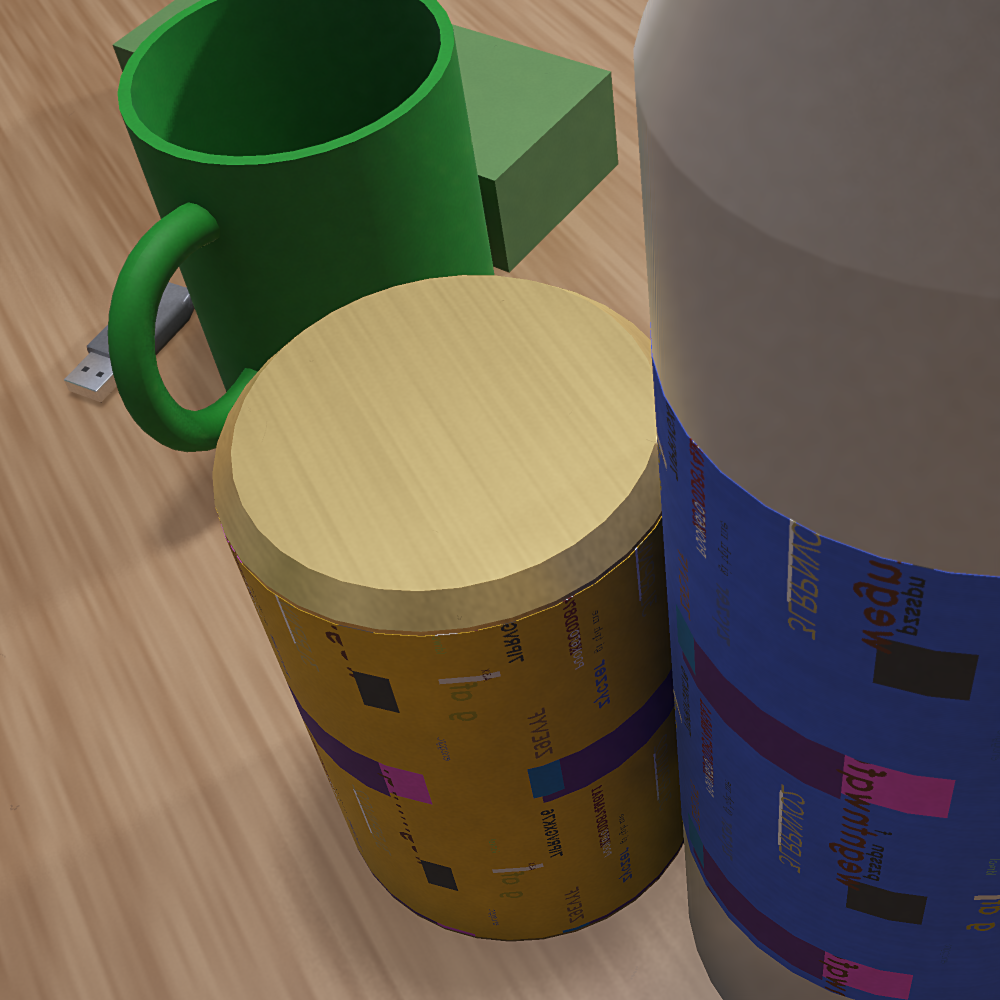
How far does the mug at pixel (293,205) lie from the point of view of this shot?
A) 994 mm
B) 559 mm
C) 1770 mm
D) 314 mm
D
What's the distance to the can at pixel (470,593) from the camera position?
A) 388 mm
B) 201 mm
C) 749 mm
B
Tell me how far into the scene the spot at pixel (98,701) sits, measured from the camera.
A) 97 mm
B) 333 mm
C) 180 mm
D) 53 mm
B
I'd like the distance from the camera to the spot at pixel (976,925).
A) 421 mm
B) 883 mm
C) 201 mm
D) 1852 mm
C
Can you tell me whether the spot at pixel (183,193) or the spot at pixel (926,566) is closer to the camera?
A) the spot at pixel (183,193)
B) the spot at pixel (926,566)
B
